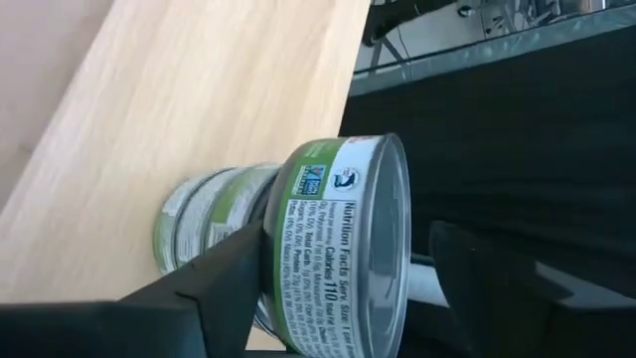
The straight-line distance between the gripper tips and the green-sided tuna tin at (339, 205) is 2.1 centimeters.
